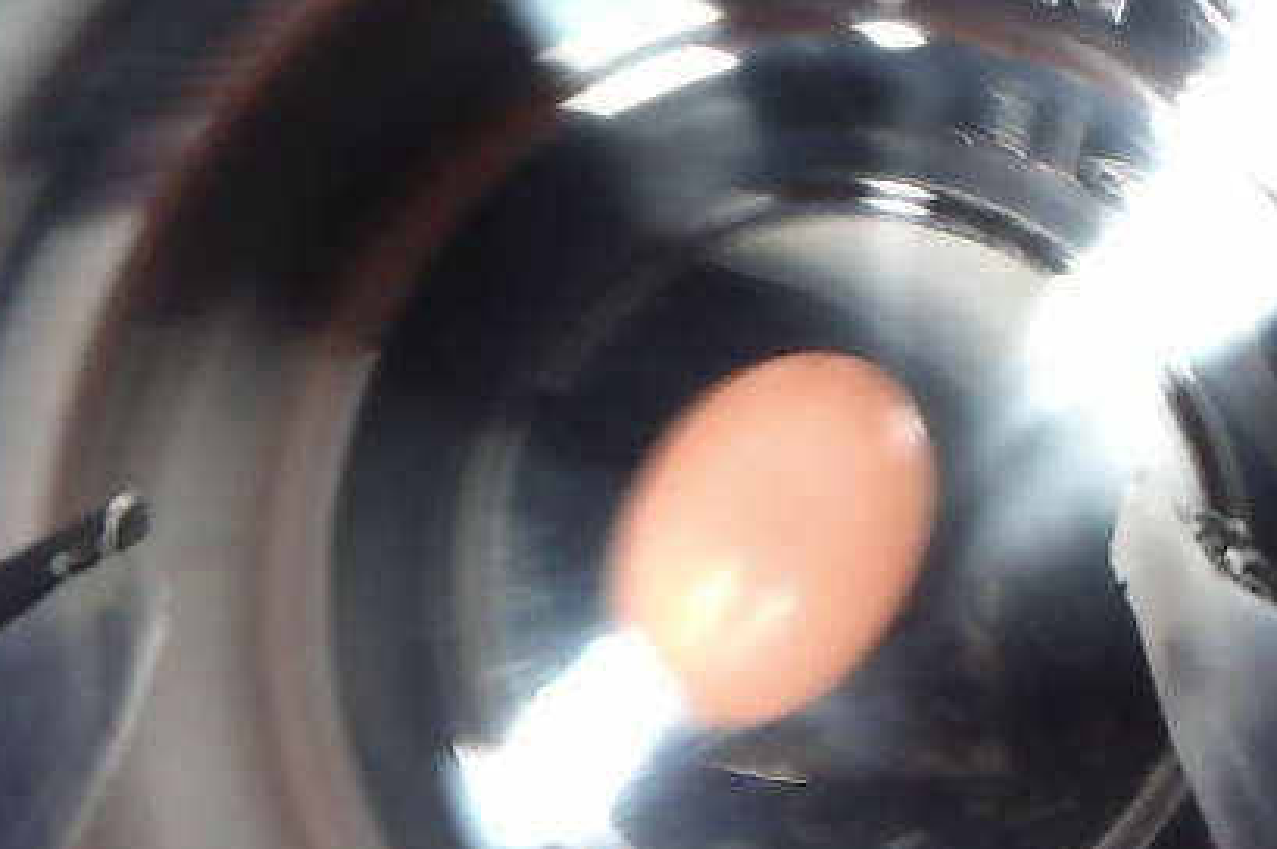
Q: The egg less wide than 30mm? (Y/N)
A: N.
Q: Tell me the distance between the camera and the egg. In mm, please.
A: 203
